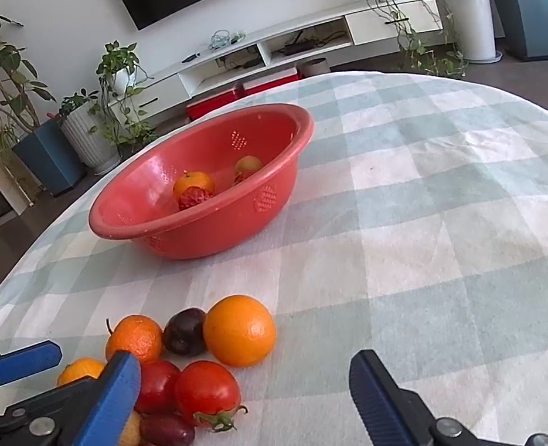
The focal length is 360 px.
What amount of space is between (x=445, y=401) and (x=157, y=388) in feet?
0.435

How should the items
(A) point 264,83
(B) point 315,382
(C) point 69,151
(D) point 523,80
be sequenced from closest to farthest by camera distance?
1. (B) point 315,382
2. (D) point 523,80
3. (A) point 264,83
4. (C) point 69,151

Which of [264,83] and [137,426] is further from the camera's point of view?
[264,83]

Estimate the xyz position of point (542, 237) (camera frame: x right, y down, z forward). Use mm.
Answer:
(156, 4, 166)

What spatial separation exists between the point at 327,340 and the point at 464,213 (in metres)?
0.118

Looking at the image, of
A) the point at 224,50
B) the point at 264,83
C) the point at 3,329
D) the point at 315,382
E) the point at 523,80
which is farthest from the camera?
the point at 264,83

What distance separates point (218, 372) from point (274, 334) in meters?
0.033

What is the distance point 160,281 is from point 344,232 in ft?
0.464

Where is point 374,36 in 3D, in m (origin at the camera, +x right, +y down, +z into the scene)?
(0.544, -0.989, 1.668)

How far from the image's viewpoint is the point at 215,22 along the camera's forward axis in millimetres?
1974

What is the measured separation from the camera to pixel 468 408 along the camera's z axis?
4.62 inches

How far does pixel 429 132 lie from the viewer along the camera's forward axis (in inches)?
11.66

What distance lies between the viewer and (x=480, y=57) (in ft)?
5.310

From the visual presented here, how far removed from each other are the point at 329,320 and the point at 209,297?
0.279ft

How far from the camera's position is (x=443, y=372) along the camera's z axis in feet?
0.443

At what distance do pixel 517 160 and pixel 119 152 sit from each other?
2.411m

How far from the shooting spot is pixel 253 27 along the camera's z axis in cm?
199.9

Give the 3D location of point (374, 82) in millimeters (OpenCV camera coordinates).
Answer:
(136, -189, 442)

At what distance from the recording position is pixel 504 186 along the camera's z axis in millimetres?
210

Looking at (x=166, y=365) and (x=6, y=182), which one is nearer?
(x=166, y=365)

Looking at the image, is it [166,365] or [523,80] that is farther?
[523,80]

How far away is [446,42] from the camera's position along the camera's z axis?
1664 mm

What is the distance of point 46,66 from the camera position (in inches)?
80.22
